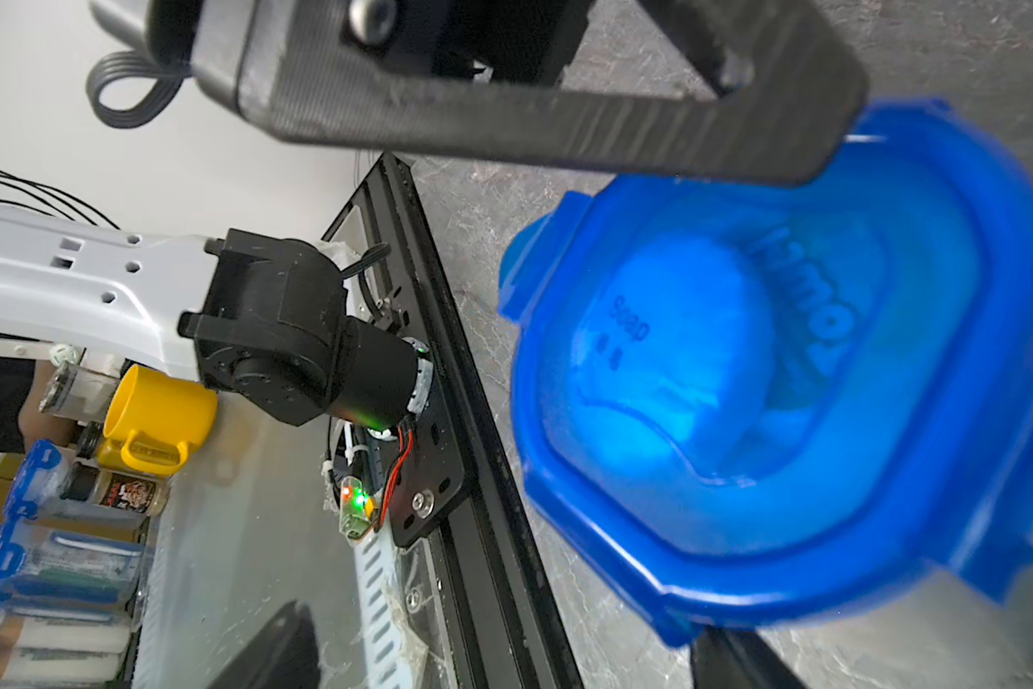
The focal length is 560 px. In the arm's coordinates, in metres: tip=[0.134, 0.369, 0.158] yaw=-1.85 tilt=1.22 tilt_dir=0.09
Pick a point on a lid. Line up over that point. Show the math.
Lid: at (816, 376)
Going straight down, the gripper lands at: (823, 676)
Error right in the picture ≈ 0.056 m
Error up in the picture ≈ 0.027 m
Picture right, in the arm's axes = (cos(yaw), sin(yaw)) = (cos(-1.85), sin(-1.85)) = (-0.276, -0.961)
Picture up, in the arm's axes = (-sin(yaw), cos(yaw)) = (0.961, -0.276)
Move = error right * picture right + error up * picture up = 0.056 * (-0.276, -0.961) + 0.027 * (0.961, -0.276) = (0.010, -0.061) m
New position = tip + move = (0.134, 0.369) + (0.010, -0.061) = (0.144, 0.308) m
Distance to move = sqrt(0.010^2 + (-0.061)^2) = 0.062 m
Lined up before moving (within 0.02 m)? 0.062 >= 0.02, so no
